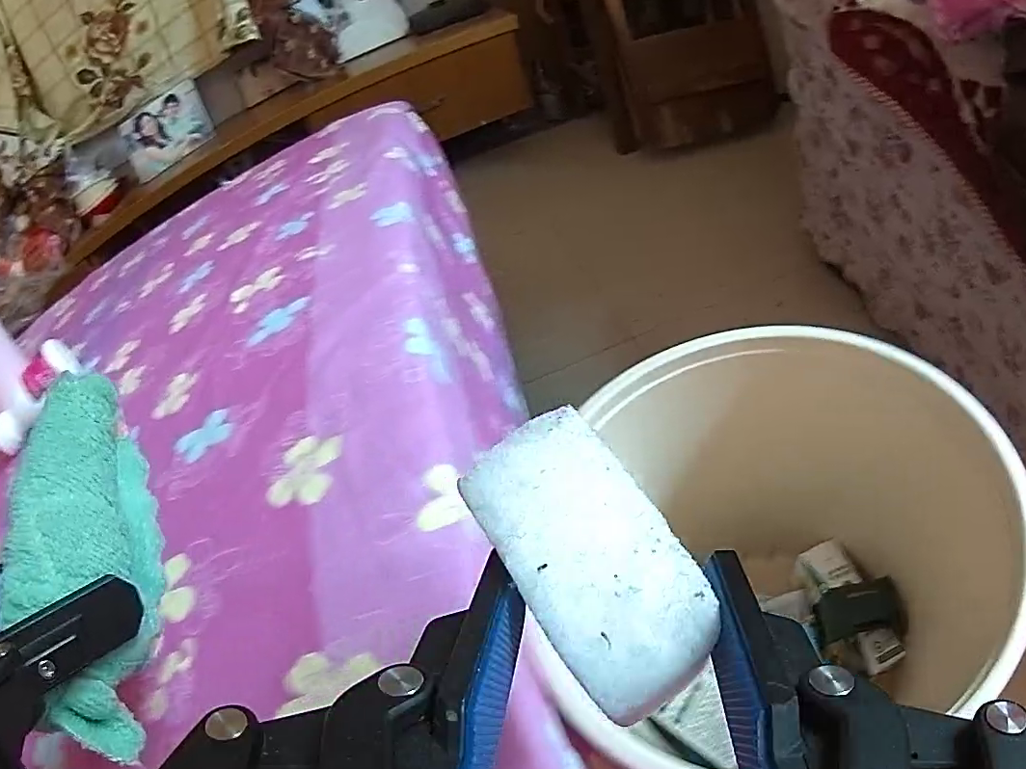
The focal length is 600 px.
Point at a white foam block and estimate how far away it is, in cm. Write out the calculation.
Pixel: (599, 567)
Opposite edges: (529, 609), (661, 515)
Size in the image = sqrt((661 - 529)^2 + (609 - 515)^2) = 162 px
Real size ≈ 2.9 cm
Depth = focal length * real size / size in the image = 600 * 2.9 / 162 = 10.7 cm
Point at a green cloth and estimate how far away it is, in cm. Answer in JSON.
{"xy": [117, 541], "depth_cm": 12.7}
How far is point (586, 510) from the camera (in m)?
0.109
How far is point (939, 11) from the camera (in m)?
0.353
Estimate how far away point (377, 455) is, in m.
0.236
